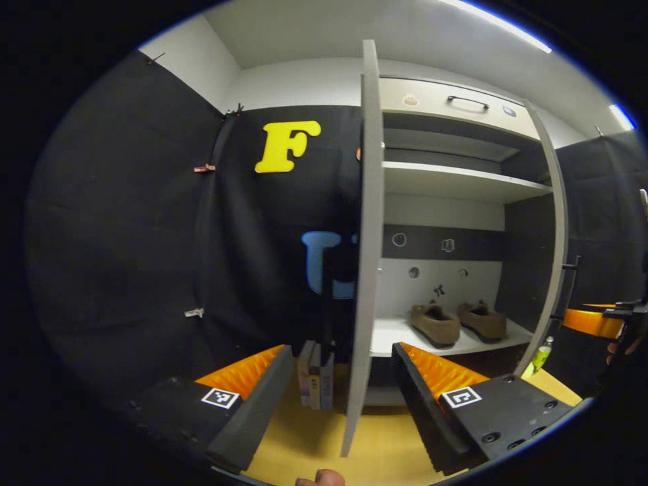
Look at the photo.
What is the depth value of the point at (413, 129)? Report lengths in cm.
48.4 cm
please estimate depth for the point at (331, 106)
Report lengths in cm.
91.5 cm
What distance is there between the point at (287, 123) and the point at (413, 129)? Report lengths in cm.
70.8 cm
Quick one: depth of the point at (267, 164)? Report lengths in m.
0.935 m
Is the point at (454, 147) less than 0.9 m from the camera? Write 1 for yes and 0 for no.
1
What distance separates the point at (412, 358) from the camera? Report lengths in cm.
11.2 cm
